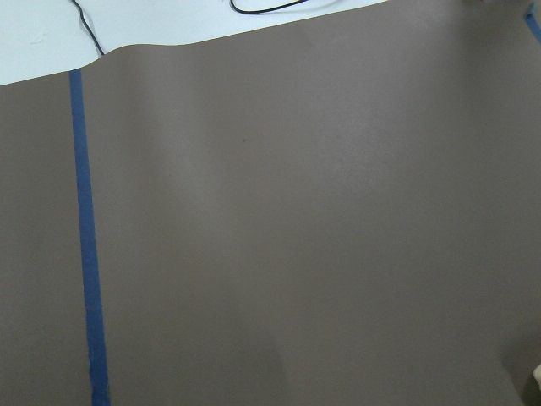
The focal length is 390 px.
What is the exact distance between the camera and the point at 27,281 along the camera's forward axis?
0.820 feet

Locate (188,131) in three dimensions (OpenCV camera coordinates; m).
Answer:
(-0.063, -0.057, 0.303)

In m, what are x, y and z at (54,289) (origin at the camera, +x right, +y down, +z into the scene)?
(-0.136, 0.053, 0.247)

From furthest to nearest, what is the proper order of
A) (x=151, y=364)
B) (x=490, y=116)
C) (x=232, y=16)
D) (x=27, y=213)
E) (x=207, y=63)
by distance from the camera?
(x=232, y=16)
(x=207, y=63)
(x=490, y=116)
(x=27, y=213)
(x=151, y=364)

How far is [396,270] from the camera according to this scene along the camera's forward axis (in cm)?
24.9

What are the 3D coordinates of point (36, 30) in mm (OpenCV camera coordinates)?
(-313, -233, 523)

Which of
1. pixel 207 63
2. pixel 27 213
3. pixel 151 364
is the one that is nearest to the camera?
pixel 151 364

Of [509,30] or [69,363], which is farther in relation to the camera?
[509,30]

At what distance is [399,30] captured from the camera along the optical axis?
1.154 ft

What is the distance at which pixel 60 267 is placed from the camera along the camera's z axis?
0.832 ft

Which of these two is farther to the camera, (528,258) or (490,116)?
(490,116)

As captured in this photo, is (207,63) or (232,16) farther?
(232,16)

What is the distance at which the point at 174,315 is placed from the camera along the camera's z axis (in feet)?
0.781

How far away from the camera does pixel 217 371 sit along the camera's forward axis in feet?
0.731

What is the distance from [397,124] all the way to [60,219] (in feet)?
0.835

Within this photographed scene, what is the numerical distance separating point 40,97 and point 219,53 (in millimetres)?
152

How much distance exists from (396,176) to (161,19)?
1.348 feet

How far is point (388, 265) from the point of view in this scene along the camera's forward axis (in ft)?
0.821

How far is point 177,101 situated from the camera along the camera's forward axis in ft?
1.042

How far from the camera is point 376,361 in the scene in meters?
0.223

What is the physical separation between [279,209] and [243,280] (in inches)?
2.17

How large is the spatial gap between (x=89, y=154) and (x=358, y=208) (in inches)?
7.96

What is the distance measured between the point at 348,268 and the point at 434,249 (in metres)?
0.058
